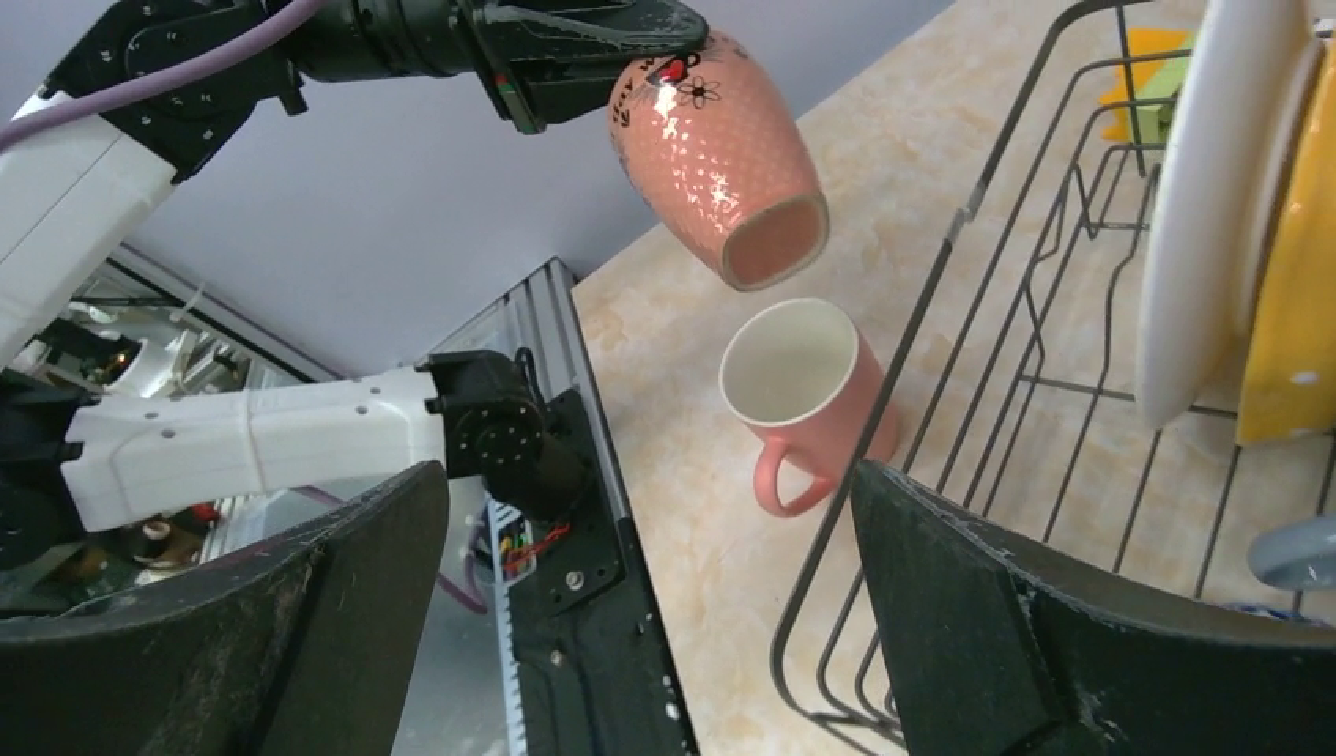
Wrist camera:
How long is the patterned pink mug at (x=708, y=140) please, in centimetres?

9.2 cm.

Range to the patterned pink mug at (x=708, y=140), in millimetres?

237 mm.

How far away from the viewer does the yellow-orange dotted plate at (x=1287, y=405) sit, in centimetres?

23.2 cm.

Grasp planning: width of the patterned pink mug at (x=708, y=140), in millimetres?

60 mm.

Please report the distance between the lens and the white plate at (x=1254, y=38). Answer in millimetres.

210 mm.

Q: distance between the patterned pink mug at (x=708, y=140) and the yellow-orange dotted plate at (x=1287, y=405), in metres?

0.220 m.

